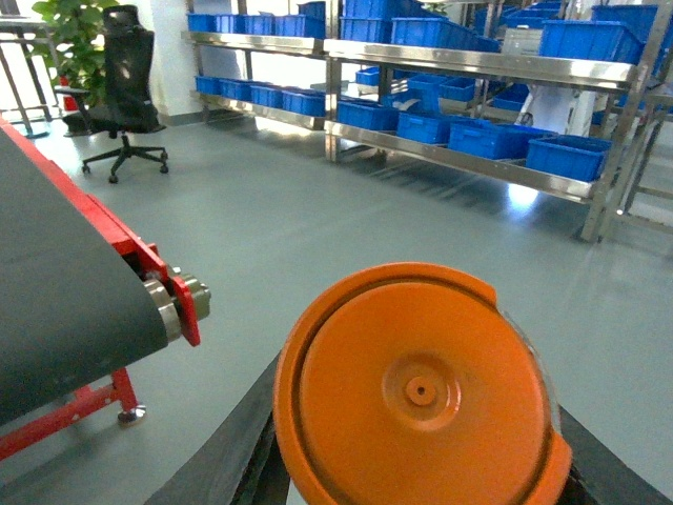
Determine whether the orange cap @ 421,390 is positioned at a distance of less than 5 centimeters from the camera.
No
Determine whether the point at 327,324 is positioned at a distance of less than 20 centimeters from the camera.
Yes
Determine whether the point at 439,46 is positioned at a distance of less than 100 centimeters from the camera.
No
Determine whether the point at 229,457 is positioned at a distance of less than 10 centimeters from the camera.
Yes
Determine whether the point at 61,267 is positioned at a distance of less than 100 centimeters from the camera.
Yes
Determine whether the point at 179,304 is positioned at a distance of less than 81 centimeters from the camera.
Yes
